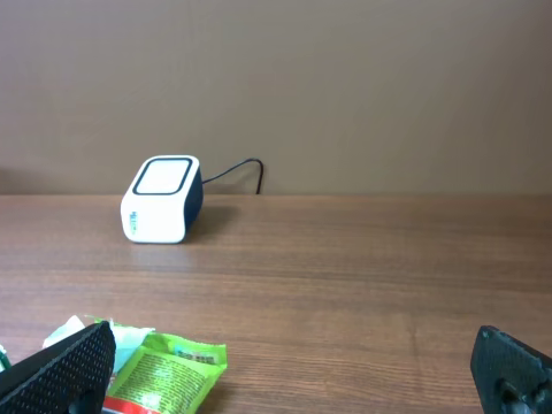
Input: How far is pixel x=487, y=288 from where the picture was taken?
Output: approximately 38.2 centimeters
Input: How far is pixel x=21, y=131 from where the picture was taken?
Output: approximately 67.1 centimeters
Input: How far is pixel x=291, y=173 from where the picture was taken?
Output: approximately 62.4 centimeters
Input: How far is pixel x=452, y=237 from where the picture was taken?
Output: approximately 47.7 centimeters
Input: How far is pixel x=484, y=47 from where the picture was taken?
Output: approximately 49.7 centimeters
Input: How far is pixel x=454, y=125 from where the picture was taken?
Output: approximately 54.9 centimeters
